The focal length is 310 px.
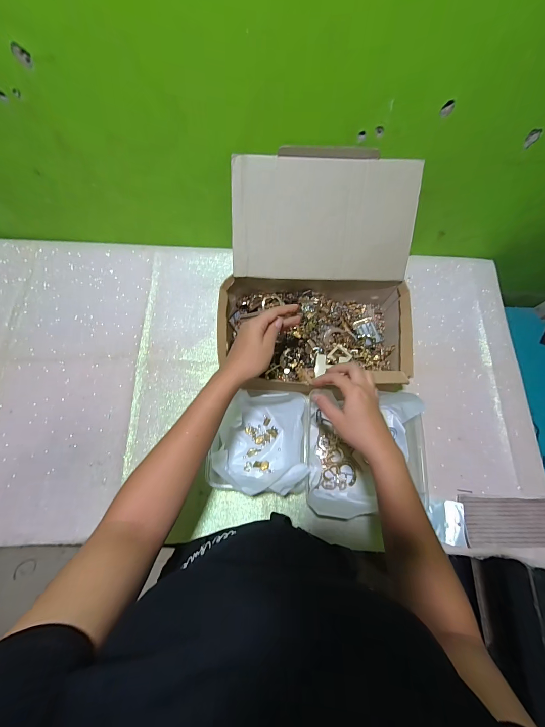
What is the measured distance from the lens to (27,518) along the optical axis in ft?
1.676

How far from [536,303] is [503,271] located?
0.632 ft

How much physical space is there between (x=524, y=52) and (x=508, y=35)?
2.9 centimetres

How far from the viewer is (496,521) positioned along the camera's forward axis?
0.530 metres

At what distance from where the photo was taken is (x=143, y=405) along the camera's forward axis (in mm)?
585

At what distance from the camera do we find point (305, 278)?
0.578 m

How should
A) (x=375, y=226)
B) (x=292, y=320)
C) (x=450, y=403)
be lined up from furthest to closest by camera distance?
(x=450, y=403)
(x=375, y=226)
(x=292, y=320)

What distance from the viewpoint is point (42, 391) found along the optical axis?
58.8cm

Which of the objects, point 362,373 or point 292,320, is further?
point 292,320

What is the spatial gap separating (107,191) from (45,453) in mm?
493

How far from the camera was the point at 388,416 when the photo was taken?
59.4 cm

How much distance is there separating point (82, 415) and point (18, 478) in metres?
0.139

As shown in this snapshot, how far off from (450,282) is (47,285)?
34.97 inches

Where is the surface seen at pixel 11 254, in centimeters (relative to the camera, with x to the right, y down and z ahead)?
(-56.8, -23.7, 66.8)

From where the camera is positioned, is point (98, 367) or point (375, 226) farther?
point (98, 367)

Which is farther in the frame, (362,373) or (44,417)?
(44,417)

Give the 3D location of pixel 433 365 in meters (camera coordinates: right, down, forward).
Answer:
(0.331, 0.004, 0.631)

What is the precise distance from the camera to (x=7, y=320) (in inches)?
24.95

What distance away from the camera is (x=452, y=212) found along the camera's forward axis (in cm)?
60.6

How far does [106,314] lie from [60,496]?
13.92 inches

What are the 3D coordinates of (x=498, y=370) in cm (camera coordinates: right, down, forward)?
(45.8, 1.5, 62.1)

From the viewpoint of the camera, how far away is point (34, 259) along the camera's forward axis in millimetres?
668

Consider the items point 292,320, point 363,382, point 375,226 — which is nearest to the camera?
point 363,382
